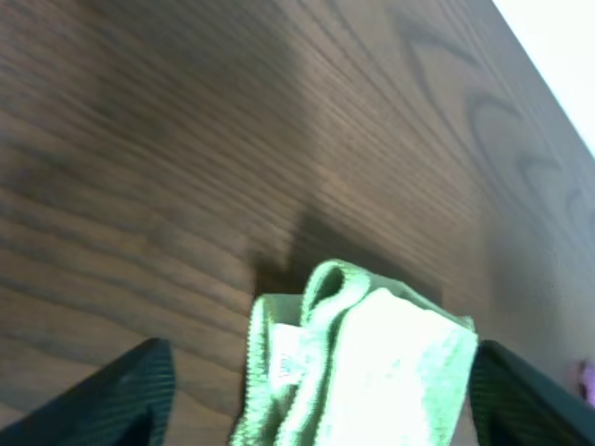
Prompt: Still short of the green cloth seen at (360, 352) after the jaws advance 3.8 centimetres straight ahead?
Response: yep

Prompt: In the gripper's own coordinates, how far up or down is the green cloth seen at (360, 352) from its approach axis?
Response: down 7.8 centimetres

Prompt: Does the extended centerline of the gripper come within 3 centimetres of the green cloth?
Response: nope

